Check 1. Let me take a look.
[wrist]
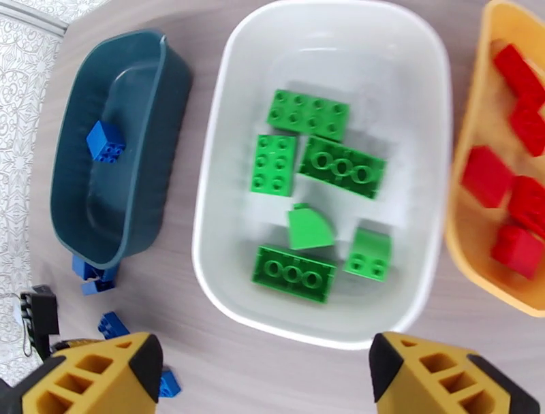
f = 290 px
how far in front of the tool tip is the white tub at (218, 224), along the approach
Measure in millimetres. 130
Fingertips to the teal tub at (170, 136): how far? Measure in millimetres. 227
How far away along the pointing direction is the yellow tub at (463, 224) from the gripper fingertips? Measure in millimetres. 109
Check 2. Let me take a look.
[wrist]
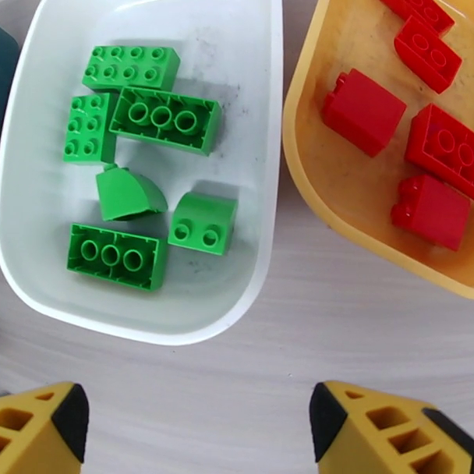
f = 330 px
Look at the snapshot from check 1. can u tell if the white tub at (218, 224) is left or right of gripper left
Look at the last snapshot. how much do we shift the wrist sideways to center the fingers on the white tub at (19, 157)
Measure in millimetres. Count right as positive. -119
